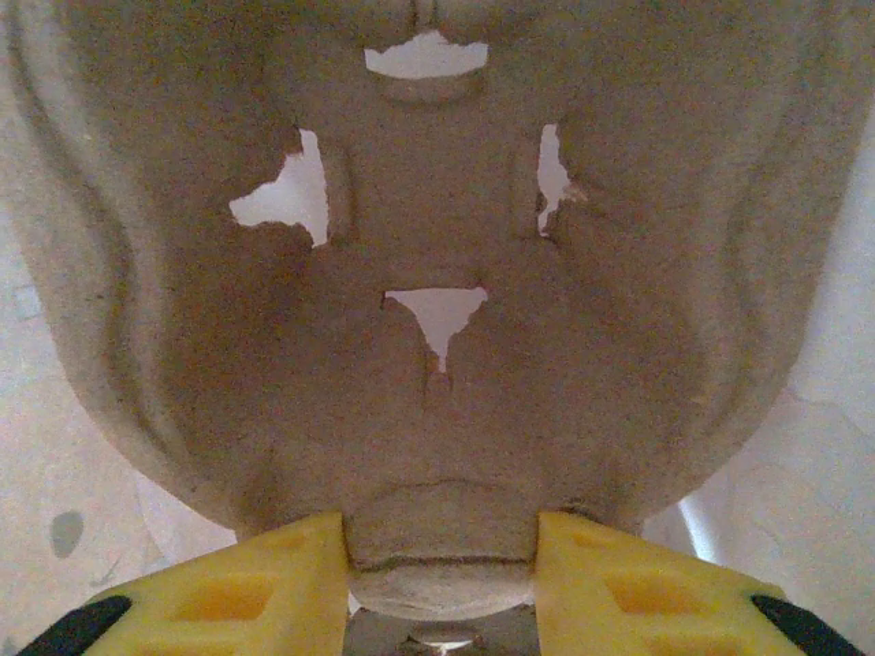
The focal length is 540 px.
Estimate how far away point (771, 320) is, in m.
0.077
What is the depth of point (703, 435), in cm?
8.3
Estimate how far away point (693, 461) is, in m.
0.085
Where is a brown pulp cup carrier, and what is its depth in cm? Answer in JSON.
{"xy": [438, 274], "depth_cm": 11.2}
